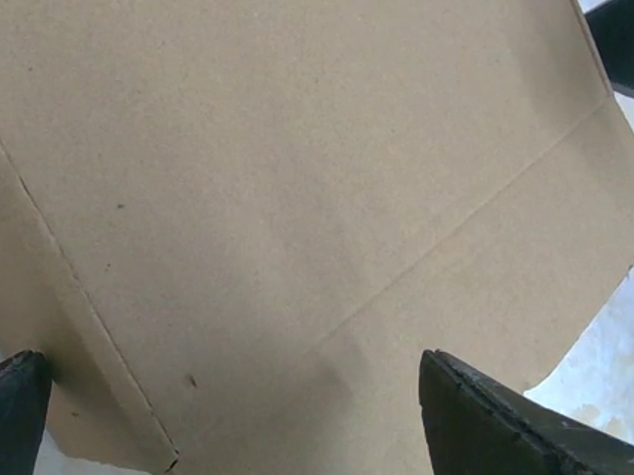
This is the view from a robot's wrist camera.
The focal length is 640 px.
Query: Does the extended centerline of the gripper come within 15 millimeters of the cardboard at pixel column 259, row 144?
Result: Nope.
Query: What is the remaining forward travel for the fingers to reach the cardboard? Report lengths in mm.
Result: Estimated 49 millimeters.
